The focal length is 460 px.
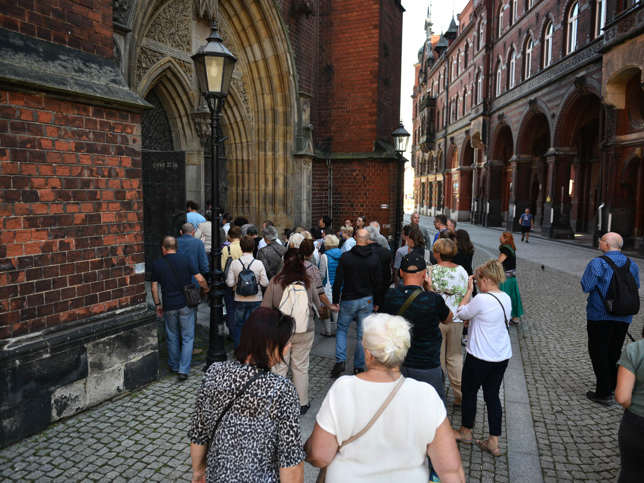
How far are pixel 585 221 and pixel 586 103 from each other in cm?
848

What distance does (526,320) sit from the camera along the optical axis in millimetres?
8146

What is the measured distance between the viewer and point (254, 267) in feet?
17.6

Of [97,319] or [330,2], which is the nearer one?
[97,319]

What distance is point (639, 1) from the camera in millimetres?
16080

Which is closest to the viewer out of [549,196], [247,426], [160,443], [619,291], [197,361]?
[247,426]

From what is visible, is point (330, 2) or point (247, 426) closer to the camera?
point (247, 426)

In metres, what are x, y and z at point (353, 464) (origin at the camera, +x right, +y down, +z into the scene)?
(0.14, 0.96, 2.00)

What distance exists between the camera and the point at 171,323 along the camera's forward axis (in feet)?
17.3

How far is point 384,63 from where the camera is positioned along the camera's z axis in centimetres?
1303

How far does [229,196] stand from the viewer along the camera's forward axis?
11076 millimetres

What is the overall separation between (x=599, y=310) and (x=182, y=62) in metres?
7.96

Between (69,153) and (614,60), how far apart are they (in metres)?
19.8

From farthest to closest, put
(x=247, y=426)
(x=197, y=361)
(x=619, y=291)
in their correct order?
(x=197, y=361) → (x=619, y=291) → (x=247, y=426)

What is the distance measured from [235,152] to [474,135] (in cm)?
2855

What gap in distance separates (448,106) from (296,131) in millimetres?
37736

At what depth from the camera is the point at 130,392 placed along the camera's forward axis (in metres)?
4.70

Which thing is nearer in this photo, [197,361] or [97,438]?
[97,438]

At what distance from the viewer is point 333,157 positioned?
1320cm

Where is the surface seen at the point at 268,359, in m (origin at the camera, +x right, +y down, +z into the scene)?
(-0.25, 0.55, 2.14)

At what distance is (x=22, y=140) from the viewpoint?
12.2 ft

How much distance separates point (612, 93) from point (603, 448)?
18217 millimetres

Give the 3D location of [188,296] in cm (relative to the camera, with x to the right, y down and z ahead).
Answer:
(-149, 61, 515)
